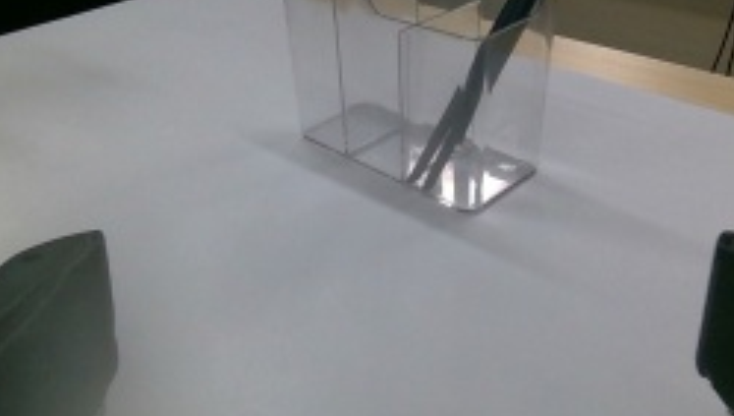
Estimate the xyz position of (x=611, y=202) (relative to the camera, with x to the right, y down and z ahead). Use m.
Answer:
(0.115, -0.003, 0.306)

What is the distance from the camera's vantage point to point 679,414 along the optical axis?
0.674 ft

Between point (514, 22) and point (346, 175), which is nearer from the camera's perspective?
point (514, 22)

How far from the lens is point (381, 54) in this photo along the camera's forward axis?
0.29 metres

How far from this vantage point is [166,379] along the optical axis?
22.8 centimetres

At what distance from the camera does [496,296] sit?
256mm

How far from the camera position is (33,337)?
0.07 metres

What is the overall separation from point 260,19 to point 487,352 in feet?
1.36

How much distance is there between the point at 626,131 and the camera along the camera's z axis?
35.8 centimetres

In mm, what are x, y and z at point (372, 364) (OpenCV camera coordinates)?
(2, 56, 229)

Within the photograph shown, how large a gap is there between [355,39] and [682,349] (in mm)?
189

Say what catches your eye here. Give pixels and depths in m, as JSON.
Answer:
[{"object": "holder", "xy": [414, 69], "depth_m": 0.281}, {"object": "stick", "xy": [508, 16], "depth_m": 0.281}]

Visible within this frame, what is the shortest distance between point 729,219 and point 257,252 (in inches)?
8.33

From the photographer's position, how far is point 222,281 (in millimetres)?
271

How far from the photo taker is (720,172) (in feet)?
1.05

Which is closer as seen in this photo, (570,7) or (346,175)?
(346,175)

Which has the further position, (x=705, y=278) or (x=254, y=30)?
(x=254, y=30)

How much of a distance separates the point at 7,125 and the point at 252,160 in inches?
7.16
